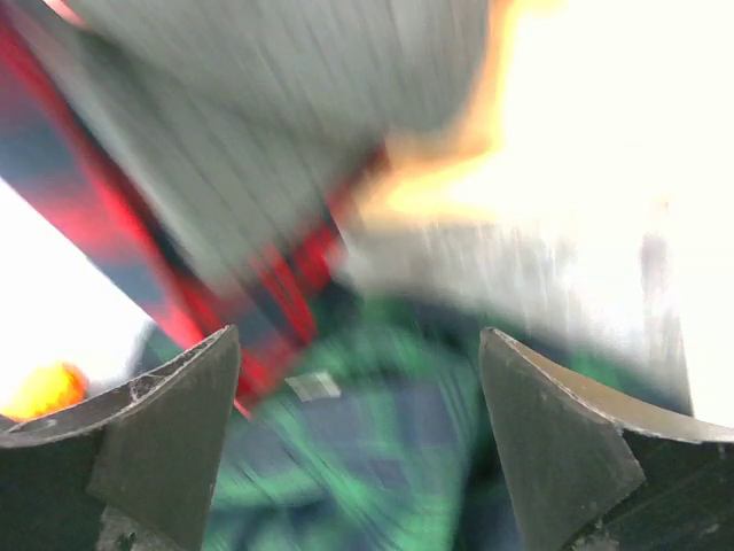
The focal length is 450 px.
Operator: which one is more distant the skirt at column 377, row 459 or the spot at column 196, row 90
Robot: The skirt at column 377, row 459
Operator: I'd like the distance from the camera to the spot at column 565, row 20. I need it in cm.
Robot: 48.8 cm
Operator: the depth at the spot at column 338, row 278? I need it in cm.
Robot: 51.4 cm
